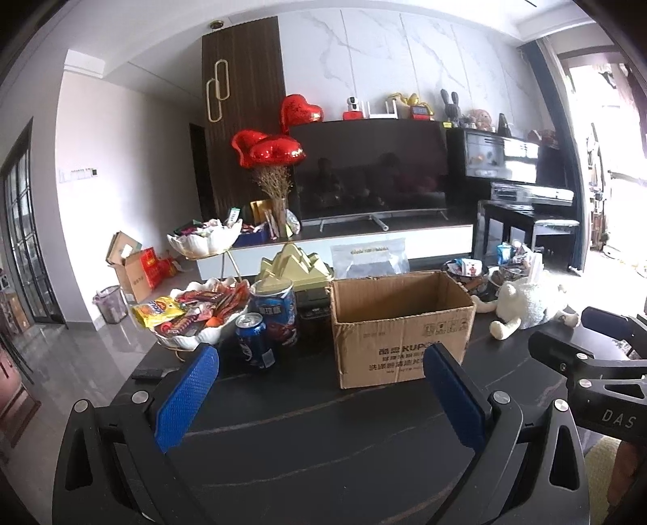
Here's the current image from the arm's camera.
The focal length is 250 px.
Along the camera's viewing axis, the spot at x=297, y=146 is 1.4 m out.
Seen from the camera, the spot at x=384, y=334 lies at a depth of 0.4 m.
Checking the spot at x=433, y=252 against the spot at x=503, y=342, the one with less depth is the spot at x=503, y=342.
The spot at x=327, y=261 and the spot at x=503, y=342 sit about 1.2 m from each other.
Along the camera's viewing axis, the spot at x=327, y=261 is 1.6 m out.
